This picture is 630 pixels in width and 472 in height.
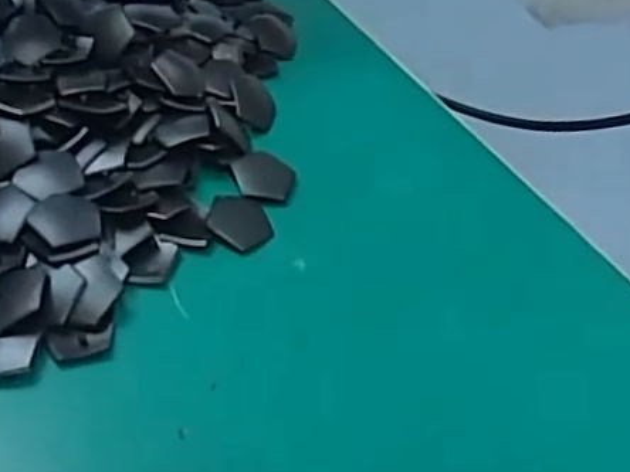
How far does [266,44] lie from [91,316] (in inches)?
5.22

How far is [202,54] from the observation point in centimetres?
27.4

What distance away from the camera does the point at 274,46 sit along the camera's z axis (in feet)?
0.967

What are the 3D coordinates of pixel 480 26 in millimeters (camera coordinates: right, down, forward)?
(89, -115, 459)

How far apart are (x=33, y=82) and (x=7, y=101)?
0.011 metres

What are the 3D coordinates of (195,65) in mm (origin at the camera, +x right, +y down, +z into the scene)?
(-40, -56, 269)

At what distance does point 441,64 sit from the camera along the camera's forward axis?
471mm

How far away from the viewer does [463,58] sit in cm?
46.9

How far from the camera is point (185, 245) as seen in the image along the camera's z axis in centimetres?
22.6

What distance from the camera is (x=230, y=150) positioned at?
0.248 metres

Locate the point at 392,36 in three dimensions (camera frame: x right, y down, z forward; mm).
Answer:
(42, -111, 461)

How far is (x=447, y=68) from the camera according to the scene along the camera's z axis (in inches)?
18.60

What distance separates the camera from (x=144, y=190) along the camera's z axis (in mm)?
230

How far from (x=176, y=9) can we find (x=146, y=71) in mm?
43

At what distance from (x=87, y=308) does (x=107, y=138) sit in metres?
0.059

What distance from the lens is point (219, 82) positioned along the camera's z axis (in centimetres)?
26.7
